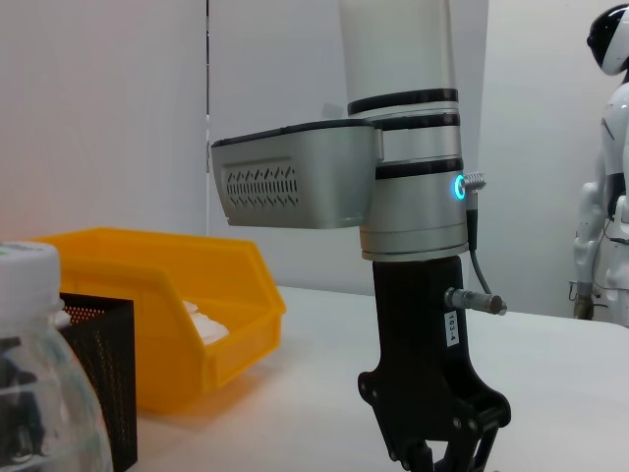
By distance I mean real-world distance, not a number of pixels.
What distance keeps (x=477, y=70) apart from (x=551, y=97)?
1.690 metres

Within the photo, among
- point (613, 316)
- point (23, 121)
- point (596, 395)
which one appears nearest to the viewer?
point (596, 395)

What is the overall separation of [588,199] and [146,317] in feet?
6.582

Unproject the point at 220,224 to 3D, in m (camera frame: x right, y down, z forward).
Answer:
(-0.133, -0.022, 0.915)

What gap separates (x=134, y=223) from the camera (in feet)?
2.480

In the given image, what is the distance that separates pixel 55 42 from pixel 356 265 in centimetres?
47.2

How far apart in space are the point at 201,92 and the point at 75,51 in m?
0.262

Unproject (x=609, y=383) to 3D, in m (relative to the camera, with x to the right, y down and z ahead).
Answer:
(0.273, 0.131, 0.547)

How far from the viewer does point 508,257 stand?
2.416 m

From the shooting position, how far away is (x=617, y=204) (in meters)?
1.708

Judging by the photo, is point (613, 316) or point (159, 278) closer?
point (159, 278)

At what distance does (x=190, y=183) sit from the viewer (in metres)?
0.874

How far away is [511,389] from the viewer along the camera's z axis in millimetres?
528

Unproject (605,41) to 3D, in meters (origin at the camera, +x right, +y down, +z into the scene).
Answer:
(0.918, -0.608, 1.861)

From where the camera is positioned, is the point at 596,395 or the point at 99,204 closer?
the point at 596,395

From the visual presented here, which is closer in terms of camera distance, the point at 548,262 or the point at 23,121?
the point at 23,121

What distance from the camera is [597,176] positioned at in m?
2.050

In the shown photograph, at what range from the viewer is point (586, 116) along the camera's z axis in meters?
2.261

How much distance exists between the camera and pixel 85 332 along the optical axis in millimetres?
336

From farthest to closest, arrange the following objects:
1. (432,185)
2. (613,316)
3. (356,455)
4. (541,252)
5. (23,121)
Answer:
(541,252) → (613,316) → (23,121) → (356,455) → (432,185)

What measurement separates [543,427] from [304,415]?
18.2cm

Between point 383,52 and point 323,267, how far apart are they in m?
0.625

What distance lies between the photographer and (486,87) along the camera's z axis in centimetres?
236.5
